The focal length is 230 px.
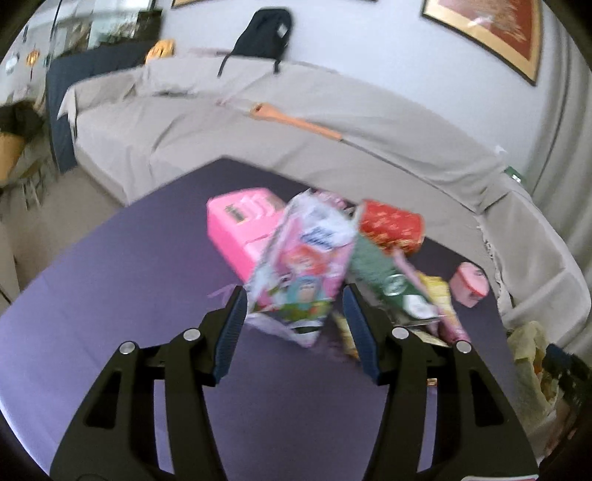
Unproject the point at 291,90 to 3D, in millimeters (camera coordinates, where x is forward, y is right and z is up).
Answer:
(855, -10, 646)

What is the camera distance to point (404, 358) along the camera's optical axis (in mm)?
62

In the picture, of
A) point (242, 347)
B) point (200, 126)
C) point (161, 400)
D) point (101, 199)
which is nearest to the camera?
point (161, 400)

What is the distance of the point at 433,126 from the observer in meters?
0.699

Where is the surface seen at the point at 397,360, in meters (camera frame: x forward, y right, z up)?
(0.064, 0.036, -0.043)

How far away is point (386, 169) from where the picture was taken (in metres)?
0.686

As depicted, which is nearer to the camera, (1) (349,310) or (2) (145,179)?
(1) (349,310)

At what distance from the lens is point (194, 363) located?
0.063m

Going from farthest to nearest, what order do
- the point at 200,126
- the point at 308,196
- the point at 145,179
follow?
the point at 200,126 → the point at 145,179 → the point at 308,196

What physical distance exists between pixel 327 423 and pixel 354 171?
58.3 cm

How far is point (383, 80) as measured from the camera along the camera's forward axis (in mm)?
853

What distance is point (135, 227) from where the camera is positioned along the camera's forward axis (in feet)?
0.706

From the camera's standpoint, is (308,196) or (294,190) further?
(294,190)

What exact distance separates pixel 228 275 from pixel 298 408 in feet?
0.436

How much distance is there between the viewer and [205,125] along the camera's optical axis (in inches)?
27.83

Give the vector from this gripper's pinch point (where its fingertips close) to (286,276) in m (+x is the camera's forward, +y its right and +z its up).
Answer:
(0.036, -0.005, 0.005)

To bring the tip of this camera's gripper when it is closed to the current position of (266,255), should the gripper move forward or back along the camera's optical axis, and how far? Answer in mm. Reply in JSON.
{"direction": "forward", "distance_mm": 34}

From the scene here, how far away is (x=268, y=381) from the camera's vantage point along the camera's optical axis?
140 millimetres

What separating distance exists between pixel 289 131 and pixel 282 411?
0.793 m

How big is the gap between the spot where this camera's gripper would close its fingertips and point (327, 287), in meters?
0.051

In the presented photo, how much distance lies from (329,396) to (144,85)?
6.137ft

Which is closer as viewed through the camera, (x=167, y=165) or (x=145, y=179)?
(x=167, y=165)

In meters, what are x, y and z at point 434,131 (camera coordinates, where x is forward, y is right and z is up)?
(0.705, 0.559, 0.420)

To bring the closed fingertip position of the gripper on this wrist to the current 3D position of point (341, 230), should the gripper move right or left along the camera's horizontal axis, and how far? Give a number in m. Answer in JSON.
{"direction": "right", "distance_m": 0.038}

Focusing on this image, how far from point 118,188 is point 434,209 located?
3.847 feet

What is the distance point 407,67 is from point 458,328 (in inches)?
44.90

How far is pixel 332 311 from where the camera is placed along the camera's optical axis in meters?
0.202
